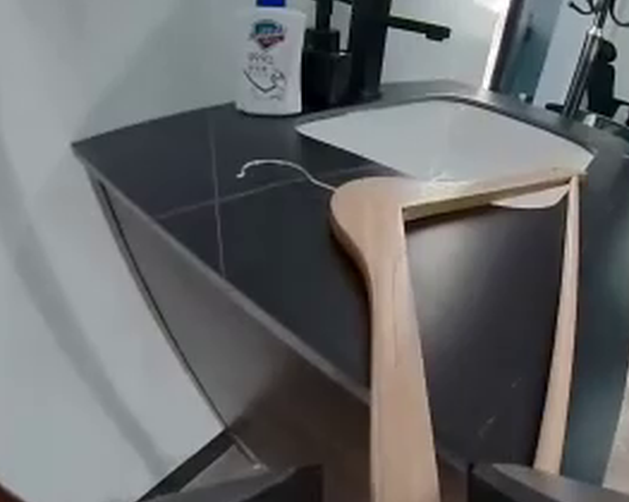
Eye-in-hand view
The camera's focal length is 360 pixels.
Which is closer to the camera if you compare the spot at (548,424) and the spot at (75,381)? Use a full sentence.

Comparing the spot at (548,424) and the spot at (75,381), the smaller distance from the camera belongs to the spot at (548,424).

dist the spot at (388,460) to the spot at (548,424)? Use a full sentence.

The actual distance between the spot at (388,460) and the spot at (548,424) is close to 6.1 centimeters.

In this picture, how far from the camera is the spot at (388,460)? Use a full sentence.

From the viewpoint of this photo, the spot at (388,460) is 9.4 centimeters away.

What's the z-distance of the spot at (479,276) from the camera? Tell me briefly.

The scene depth at the spot at (479,276) is 18.0 centimeters.

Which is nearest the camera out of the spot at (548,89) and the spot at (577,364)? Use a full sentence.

Comparing the spot at (548,89) and the spot at (577,364), the smaller distance from the camera belongs to the spot at (577,364).

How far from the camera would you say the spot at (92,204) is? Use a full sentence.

The camera sees the spot at (92,204) at a depth of 39.1 centimeters.

